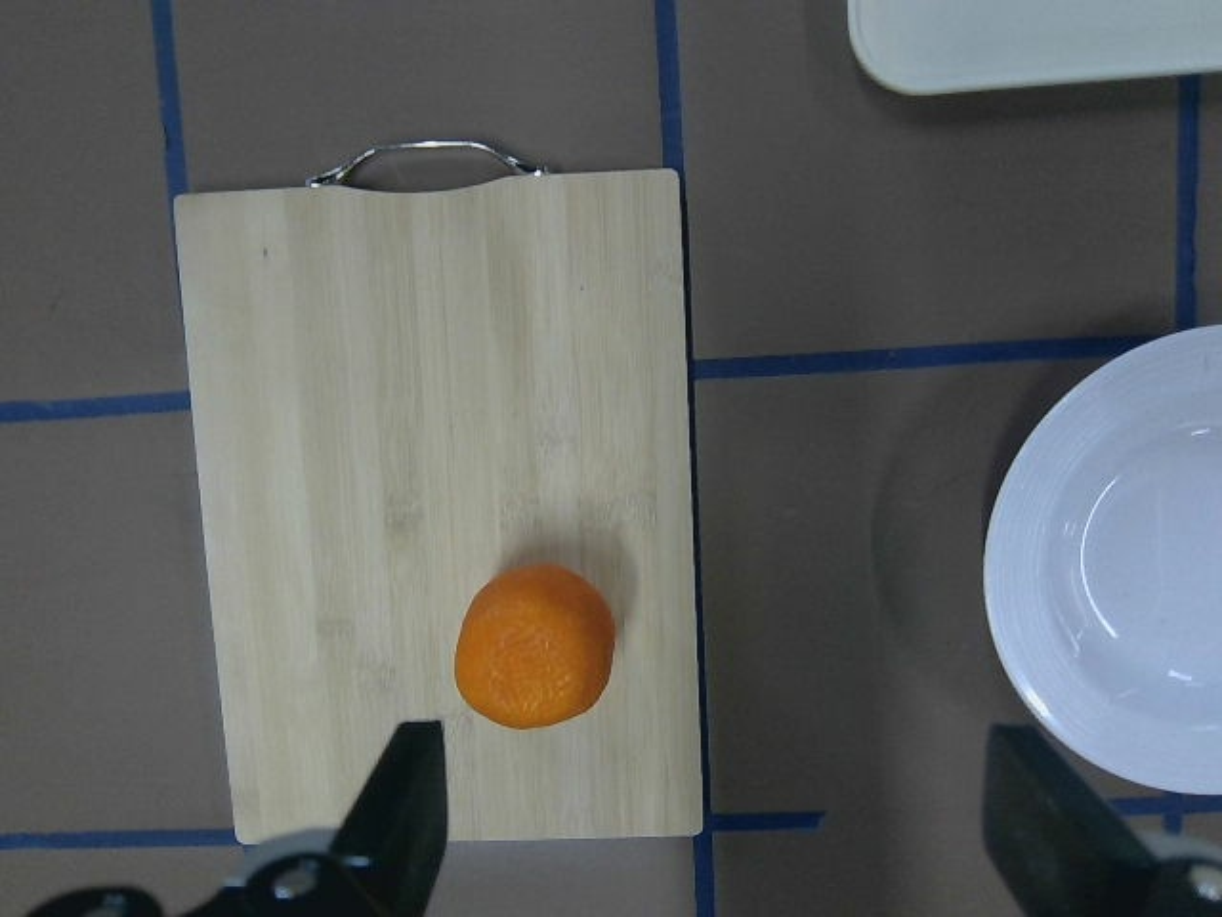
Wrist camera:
the orange - width: 0.068 m
camera-to-plate seen at (1104, 526) distance: 0.426 m
the orange range from camera: 0.373 m
